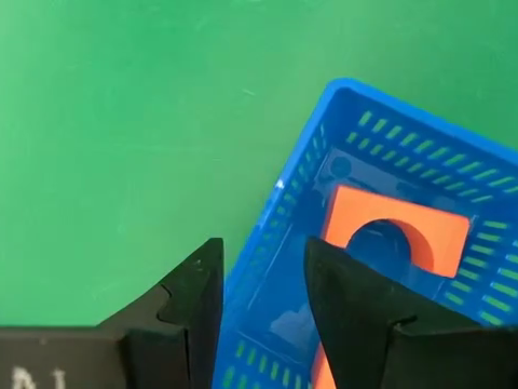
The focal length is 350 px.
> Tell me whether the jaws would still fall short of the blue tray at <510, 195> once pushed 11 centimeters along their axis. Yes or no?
No.
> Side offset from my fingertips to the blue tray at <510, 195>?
Looks like 4.4 inches right.
